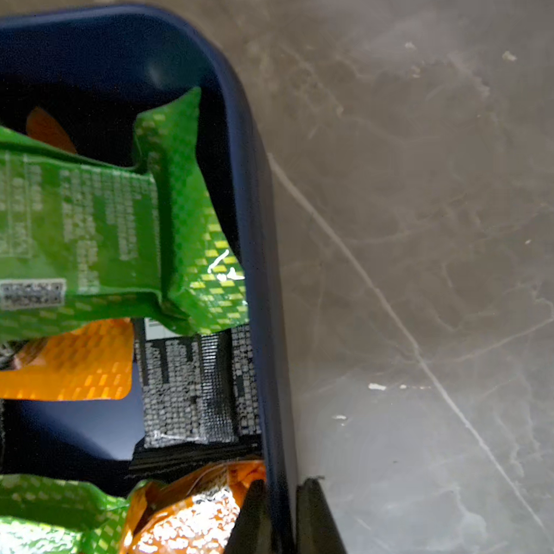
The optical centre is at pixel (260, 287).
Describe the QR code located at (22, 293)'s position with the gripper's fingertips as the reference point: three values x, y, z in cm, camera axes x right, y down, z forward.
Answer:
(-6.1, -5.0, -0.7)
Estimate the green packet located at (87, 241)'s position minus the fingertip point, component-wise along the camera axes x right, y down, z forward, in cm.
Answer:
(-4.7, -6.2, -0.3)
